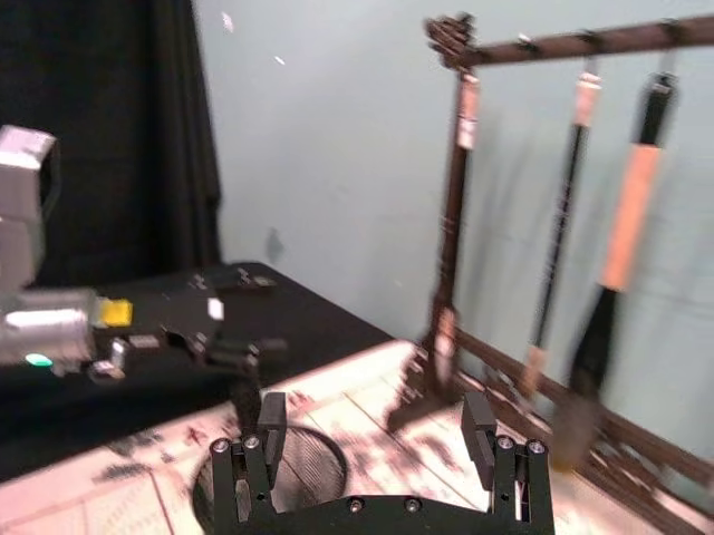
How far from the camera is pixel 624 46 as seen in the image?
0.25 meters

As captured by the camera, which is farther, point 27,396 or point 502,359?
point 27,396

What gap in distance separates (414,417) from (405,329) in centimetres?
19.3

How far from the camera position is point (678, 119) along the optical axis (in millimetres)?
334

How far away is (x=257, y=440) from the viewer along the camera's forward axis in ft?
0.46

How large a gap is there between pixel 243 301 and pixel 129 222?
0.40 meters

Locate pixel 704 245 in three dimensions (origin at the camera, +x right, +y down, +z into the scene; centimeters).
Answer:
(27.0, -1.7, 33.6)

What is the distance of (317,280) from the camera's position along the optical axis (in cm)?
77.6

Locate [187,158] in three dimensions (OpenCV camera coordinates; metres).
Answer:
(-0.353, -0.232, 0.931)

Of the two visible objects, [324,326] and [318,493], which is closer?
[318,493]

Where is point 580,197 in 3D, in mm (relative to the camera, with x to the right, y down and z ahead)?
(208, -64, 402)

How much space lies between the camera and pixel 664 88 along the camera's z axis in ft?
0.77

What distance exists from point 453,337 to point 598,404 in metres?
0.13

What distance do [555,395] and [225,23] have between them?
86.4 cm

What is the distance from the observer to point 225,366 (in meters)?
0.35

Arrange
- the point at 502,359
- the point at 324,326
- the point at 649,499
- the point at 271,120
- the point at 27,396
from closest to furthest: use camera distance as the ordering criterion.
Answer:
the point at 649,499 → the point at 502,359 → the point at 27,396 → the point at 324,326 → the point at 271,120

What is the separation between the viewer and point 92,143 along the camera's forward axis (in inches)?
33.58

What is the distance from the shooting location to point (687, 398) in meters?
0.36

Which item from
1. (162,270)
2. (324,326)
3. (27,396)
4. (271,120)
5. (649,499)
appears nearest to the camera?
(649,499)

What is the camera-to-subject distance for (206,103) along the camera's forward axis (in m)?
0.94

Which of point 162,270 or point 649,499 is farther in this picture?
point 162,270

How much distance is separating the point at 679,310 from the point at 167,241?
94.9 cm
